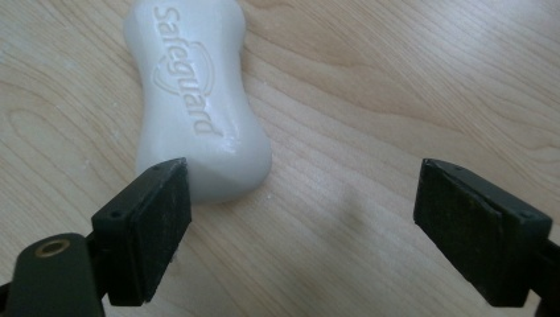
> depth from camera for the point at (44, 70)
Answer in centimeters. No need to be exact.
I'd say 13 cm.
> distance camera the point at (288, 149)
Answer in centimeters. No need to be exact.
The depth is 13 cm.
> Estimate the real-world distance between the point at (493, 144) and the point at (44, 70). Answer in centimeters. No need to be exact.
Close to 22 cm.
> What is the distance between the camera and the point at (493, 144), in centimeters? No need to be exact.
The depth is 14 cm.
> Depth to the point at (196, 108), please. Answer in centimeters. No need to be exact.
The point at (196, 108) sits about 10 cm away.
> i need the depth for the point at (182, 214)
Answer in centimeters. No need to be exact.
9 cm or so.
